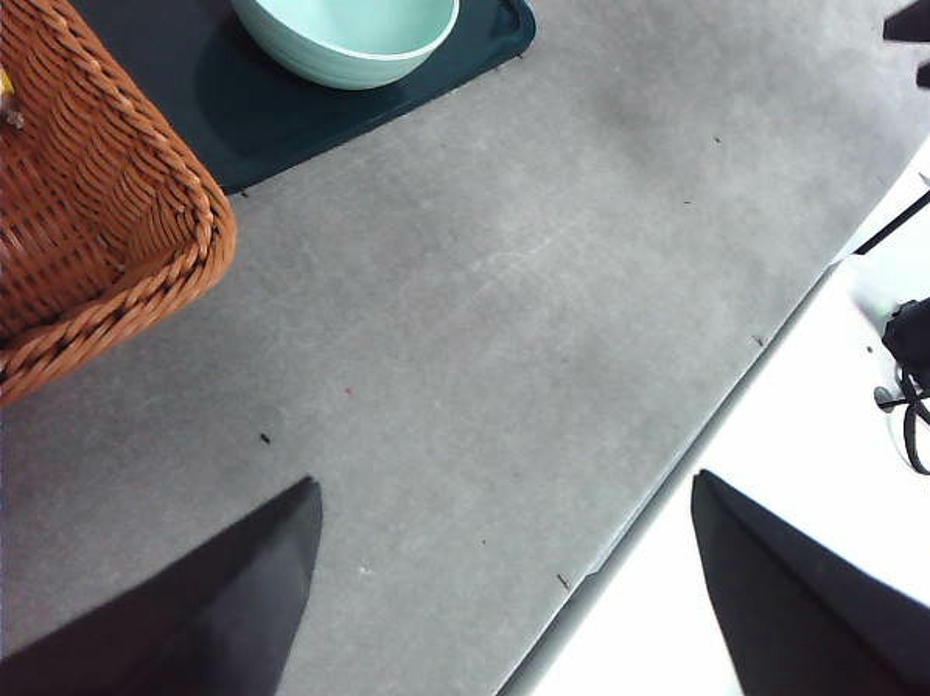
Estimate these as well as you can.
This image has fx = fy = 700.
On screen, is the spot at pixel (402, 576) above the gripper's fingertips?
no
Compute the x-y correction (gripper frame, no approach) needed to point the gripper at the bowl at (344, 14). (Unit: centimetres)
9.7 centimetres left; 9.5 centimetres up
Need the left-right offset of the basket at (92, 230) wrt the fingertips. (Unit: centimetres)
17.8 centimetres left
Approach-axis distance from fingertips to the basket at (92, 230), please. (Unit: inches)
about 7.6 inches
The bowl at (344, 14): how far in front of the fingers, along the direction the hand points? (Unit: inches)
about 13.6 inches
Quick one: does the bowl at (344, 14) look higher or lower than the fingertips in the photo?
higher
